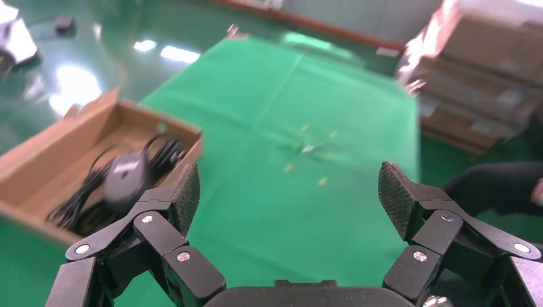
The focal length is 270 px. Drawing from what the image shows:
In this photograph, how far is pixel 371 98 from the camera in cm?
59.9

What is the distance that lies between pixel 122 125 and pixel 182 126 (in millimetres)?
117

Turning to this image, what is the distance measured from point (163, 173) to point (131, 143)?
0.091m

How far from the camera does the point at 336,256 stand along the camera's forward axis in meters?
0.383

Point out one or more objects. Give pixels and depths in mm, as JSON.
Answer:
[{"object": "mouse", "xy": [125, 178], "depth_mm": 373}]

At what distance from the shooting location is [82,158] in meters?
0.441

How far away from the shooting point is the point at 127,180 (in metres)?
0.372

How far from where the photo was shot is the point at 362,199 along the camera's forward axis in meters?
0.444

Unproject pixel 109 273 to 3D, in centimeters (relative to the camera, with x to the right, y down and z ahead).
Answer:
(-5.4, 4.1, 9.5)

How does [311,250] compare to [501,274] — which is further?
[311,250]

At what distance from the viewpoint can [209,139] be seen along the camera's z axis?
1.625ft

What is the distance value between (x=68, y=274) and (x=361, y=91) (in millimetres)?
616

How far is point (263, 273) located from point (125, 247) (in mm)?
297

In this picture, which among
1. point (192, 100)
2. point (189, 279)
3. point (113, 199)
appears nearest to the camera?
point (189, 279)

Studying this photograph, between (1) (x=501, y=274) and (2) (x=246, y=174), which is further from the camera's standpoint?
(2) (x=246, y=174)

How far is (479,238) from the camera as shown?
0.098 metres

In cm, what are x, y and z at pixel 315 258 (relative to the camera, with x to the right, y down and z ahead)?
(6.6, 14.6, 37.9)

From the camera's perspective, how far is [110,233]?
0.099 m
